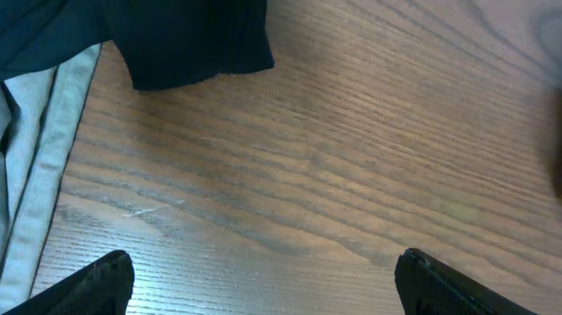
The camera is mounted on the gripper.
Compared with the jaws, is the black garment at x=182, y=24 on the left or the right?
Left.
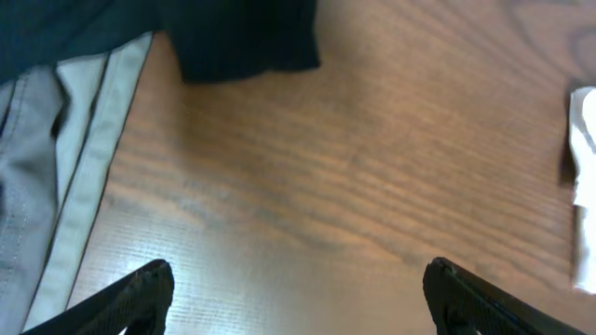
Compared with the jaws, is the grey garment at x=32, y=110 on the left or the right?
Left.
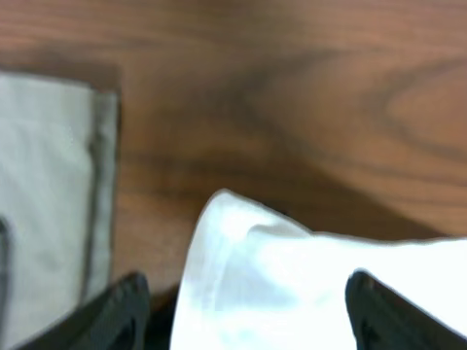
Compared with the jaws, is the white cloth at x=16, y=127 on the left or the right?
Left.
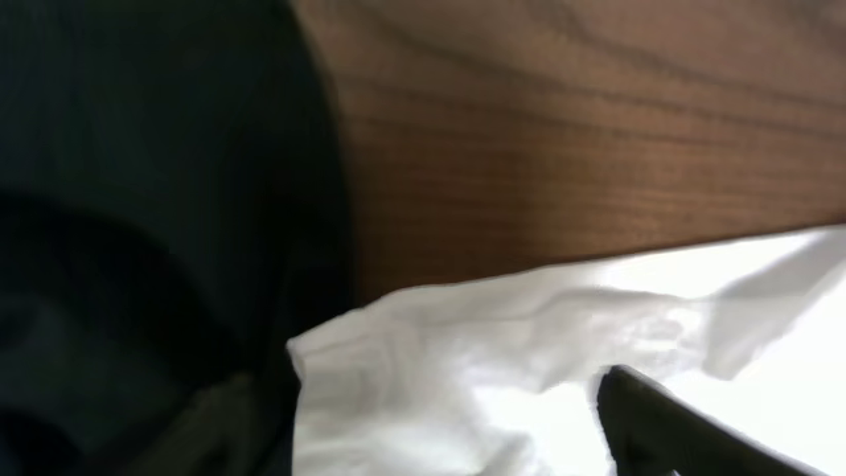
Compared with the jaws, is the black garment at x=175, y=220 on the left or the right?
Left.
